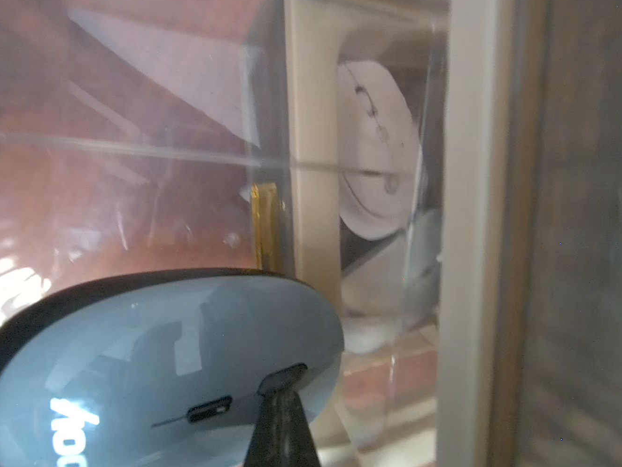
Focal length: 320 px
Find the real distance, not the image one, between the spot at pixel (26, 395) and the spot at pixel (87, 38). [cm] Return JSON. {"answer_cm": 15.8}
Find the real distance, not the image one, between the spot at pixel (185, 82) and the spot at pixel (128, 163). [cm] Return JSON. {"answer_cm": 5.2}
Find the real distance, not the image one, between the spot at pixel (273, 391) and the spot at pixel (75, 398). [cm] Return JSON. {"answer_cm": 5.1}
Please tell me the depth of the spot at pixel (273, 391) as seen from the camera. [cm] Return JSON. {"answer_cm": 9.5}
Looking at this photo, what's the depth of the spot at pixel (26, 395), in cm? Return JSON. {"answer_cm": 6.5}
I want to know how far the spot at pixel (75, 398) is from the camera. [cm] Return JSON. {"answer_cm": 6.9}
